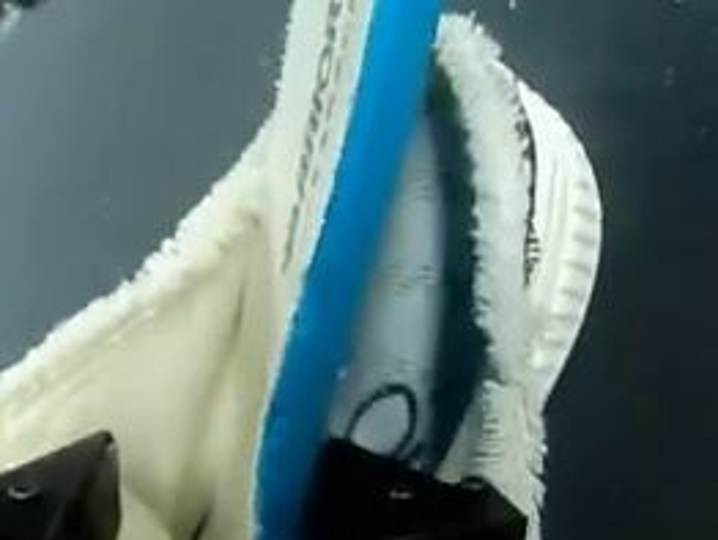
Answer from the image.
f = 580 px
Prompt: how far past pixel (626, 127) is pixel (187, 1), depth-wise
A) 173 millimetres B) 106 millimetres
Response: B

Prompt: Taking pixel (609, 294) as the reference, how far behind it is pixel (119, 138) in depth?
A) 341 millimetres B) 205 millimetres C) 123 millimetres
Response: C

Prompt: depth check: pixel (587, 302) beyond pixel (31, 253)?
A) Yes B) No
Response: B

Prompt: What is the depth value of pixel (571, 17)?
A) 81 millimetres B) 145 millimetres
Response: B

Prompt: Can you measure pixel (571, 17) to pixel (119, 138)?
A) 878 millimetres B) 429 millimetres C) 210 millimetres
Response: C

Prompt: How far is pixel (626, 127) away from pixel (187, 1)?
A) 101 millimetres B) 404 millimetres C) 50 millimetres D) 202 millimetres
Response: D

